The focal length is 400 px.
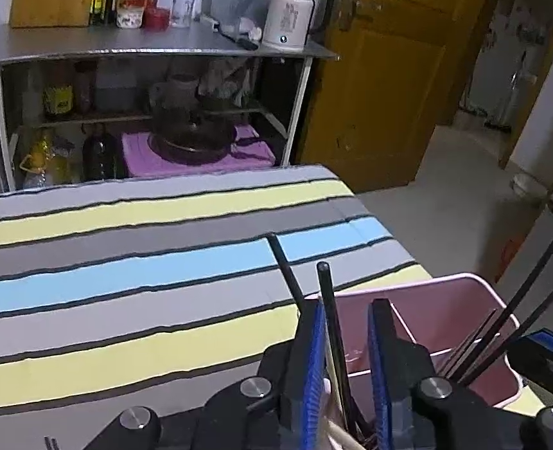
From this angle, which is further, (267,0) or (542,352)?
(267,0)

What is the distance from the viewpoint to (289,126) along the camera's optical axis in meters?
1.41

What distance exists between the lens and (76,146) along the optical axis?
141.9cm

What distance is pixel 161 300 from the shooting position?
0.38 meters

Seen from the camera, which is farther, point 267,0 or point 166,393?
point 267,0

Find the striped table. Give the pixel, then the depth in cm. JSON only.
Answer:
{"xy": [33, 305], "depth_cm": 33.6}

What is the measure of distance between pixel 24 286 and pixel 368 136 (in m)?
1.63

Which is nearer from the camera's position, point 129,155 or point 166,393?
point 166,393

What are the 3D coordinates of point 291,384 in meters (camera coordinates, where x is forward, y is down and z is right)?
(0.083, 0.035, 0.002)

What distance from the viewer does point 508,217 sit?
2085 mm

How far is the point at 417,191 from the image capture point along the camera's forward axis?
2.12m

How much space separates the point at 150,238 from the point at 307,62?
39.91 inches

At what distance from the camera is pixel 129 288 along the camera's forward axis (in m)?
0.38

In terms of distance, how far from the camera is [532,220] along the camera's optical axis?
211.8 centimetres

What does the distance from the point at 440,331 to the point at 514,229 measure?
2100 millimetres

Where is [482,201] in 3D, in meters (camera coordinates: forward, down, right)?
(2.189, -0.139, 1.260)

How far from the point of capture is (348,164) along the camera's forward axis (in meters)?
1.80

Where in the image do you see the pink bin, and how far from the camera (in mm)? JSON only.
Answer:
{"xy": [483, 308], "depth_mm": 259}

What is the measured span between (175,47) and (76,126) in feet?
1.98
